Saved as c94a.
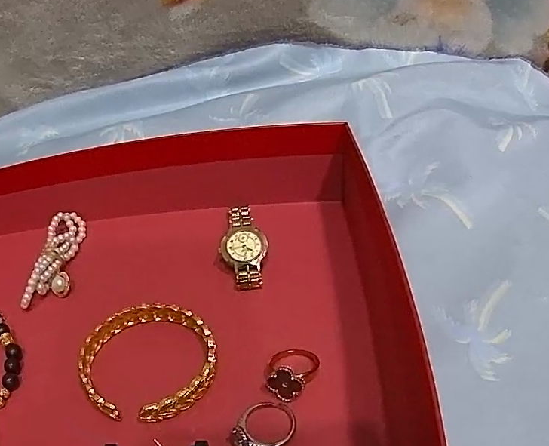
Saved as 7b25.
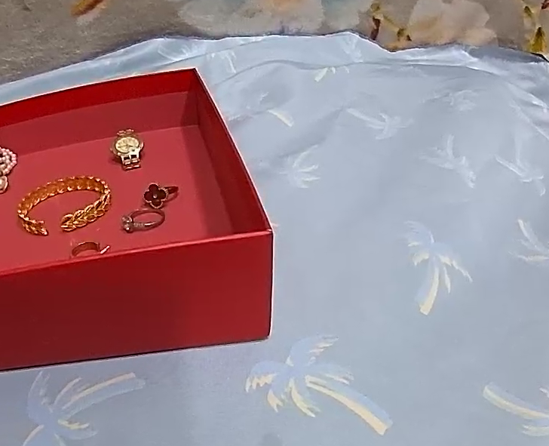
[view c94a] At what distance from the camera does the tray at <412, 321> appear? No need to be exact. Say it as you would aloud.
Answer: five inches
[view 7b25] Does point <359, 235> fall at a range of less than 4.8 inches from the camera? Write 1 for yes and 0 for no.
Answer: 0
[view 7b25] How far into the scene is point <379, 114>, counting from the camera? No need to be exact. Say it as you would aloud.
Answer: fourteen inches
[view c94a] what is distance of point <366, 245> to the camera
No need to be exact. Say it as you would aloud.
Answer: eight inches
